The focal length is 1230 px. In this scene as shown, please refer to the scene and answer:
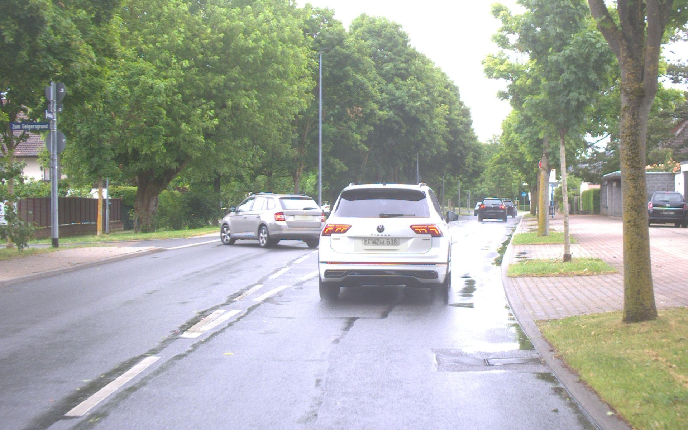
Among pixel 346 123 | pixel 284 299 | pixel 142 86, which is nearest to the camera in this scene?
pixel 284 299

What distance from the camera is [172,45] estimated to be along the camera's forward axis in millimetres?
49593

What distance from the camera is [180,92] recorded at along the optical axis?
49.4 metres

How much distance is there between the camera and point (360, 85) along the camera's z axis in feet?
208

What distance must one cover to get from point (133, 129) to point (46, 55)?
74.6ft

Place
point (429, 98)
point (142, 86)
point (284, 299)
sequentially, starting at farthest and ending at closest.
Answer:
point (429, 98)
point (142, 86)
point (284, 299)

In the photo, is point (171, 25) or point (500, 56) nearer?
point (500, 56)

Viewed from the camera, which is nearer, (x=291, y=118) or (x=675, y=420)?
(x=675, y=420)

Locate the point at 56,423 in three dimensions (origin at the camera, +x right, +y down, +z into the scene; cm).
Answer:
(-185, 137, 793)

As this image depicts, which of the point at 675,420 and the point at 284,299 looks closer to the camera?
the point at 675,420

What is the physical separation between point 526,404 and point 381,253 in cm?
736

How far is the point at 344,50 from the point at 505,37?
2544 centimetres

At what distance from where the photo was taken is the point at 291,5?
52632 millimetres

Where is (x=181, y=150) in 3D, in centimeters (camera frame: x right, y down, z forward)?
(-660, -247, 5069)

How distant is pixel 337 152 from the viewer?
66.9 metres

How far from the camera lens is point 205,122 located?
162ft

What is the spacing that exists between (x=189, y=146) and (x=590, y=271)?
1240 inches

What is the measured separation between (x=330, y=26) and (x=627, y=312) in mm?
51320

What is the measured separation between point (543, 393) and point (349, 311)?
665 centimetres

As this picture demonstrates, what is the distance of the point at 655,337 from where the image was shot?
37.9 feet

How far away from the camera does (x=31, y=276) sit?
64.3 ft

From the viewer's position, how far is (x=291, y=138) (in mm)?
59992

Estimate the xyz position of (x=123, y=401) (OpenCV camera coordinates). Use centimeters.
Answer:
(-157, 136, 881)
